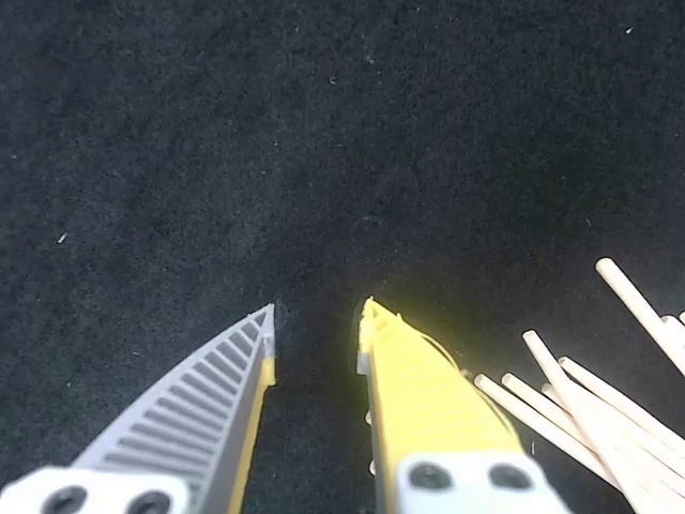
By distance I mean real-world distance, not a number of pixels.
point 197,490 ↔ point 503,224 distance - 12.1 centimeters
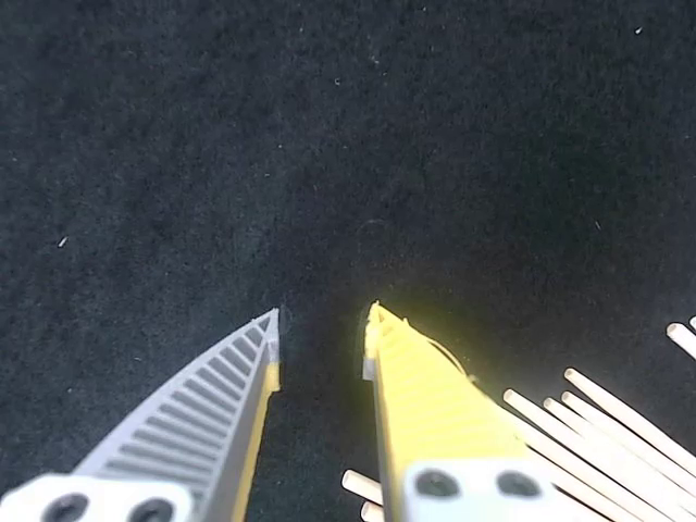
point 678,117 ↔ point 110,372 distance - 19.6 centimeters
